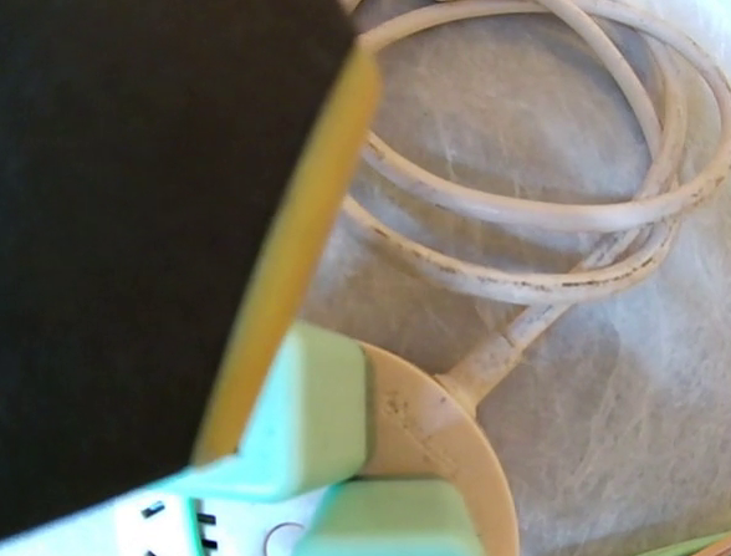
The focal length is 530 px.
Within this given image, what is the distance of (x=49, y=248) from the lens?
0.082ft

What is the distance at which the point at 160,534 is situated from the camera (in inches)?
4.23

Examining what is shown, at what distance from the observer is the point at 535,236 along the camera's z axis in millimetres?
140

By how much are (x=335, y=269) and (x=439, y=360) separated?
0.123 ft

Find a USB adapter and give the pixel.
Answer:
[387, 552]

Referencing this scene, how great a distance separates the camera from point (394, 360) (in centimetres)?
10.3

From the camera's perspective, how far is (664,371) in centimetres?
12.9

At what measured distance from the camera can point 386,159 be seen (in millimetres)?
143

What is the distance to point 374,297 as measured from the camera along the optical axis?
0.142 meters

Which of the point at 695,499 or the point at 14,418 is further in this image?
the point at 695,499

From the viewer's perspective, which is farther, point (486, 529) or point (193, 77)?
point (486, 529)

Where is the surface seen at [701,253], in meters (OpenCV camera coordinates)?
(0.100, -0.010, 0.133)

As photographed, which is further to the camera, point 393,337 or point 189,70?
point 393,337

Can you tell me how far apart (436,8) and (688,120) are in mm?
89

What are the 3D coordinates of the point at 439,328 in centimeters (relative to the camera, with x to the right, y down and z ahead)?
(2.0, 1.4, 13.9)

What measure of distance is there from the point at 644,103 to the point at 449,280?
8.6 centimetres

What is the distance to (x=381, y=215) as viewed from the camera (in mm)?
146

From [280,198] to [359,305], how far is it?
0.350 ft
